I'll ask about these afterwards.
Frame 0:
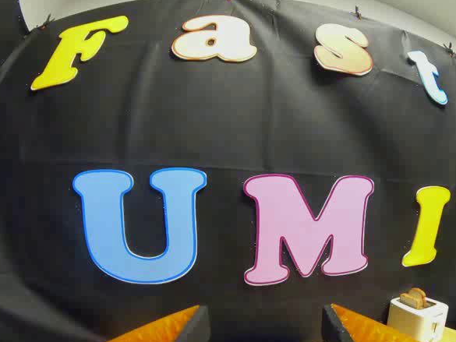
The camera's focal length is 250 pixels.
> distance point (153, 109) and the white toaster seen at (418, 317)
The distance from point (153, 109) to the white toaster seen at (418, 317) is 39.2in.
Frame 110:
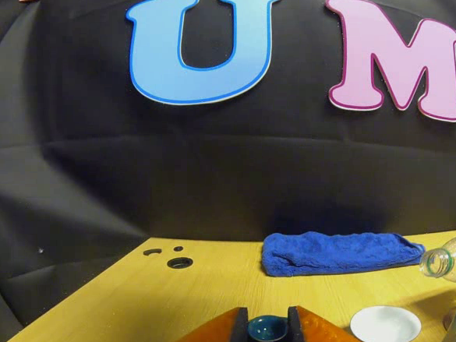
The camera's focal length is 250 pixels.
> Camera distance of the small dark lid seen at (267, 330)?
In camera coordinates, the small dark lid seen at (267, 330) has a depth of 4.2in.
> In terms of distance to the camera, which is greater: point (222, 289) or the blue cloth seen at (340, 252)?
Of point (222, 289) and the blue cloth seen at (340, 252), the one farther from the camera is the blue cloth seen at (340, 252).
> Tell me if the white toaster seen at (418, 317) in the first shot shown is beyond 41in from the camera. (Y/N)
N
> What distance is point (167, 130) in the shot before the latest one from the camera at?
The picture puts point (167, 130) in the shot before the latest one at a depth of 24.3in.
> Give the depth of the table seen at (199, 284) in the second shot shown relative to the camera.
The table seen at (199, 284) in the second shot shown is at a depth of 15.4in.
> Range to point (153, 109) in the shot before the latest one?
Point (153, 109) in the shot before the latest one is at a depth of 24.7in.
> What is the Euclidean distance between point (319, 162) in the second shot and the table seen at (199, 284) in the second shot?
The direct distance between point (319, 162) in the second shot and the table seen at (199, 284) in the second shot works out to 14.1in.
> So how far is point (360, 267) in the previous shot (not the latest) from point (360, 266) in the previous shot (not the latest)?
distance from point (360, 267) in the previous shot (not the latest) to point (360, 266) in the previous shot (not the latest) is roughly 0.1in
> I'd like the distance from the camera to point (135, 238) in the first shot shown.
The distance between the camera and point (135, 238) in the first shot shown comes out to 21.9in.
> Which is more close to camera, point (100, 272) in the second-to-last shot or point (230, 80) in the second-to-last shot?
Comparing point (100, 272) in the second-to-last shot with point (230, 80) in the second-to-last shot, the nearer to the camera is point (100, 272) in the second-to-last shot.
